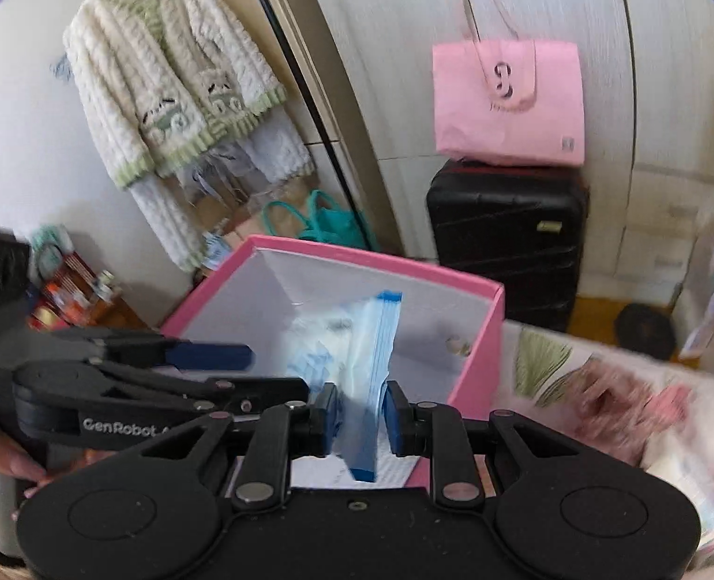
For this image, determine the depth of the pink box at 474,363. Use cm. Answer: 15.0 cm
At what distance from the camera does the knitted cardigan at 174,91 appear (cm)? Answer: 72.3 cm
Depth to the pack at 362,363, please. Use cm. Answer: 13.5 cm
